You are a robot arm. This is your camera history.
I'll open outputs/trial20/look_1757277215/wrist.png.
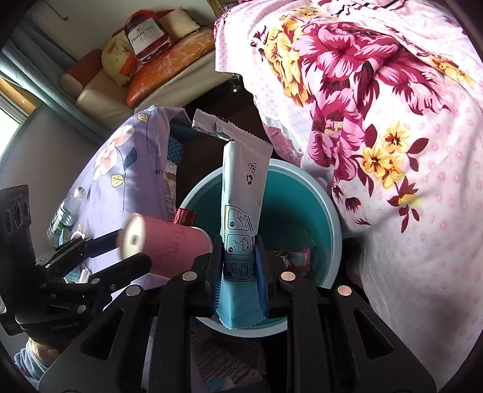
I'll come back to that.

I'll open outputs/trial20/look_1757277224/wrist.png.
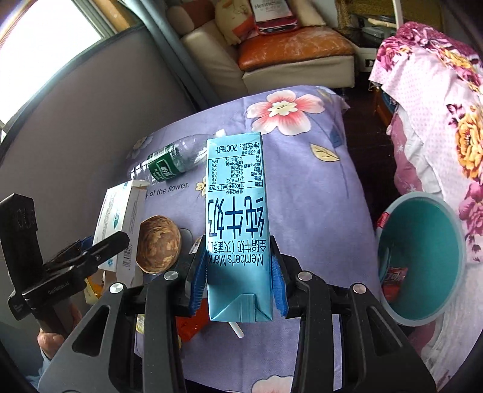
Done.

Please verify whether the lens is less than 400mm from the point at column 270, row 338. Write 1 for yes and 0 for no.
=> 1
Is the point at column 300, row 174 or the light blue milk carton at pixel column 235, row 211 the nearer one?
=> light blue milk carton at pixel column 235, row 211
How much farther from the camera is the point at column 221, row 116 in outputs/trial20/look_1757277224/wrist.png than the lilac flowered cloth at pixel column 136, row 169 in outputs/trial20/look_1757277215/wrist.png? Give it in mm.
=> 114
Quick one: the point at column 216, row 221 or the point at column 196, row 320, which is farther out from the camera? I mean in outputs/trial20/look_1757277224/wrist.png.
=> point at column 196, row 320
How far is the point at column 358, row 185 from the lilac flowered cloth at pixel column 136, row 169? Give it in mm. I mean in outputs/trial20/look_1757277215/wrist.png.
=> 338
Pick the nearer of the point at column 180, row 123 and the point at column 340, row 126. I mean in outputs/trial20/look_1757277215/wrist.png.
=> point at column 340, row 126
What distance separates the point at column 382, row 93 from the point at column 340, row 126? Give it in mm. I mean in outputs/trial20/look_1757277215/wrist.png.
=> 58
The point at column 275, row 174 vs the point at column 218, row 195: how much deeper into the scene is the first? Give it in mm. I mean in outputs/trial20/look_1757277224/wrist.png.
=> 174
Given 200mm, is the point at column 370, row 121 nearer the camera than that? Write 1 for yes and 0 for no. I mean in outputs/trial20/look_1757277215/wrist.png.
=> 1
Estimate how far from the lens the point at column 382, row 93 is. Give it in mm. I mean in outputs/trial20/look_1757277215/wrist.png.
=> 93
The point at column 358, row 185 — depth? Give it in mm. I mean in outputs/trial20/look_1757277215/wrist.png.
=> 144
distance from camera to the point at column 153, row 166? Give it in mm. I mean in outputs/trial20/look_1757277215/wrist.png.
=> 342
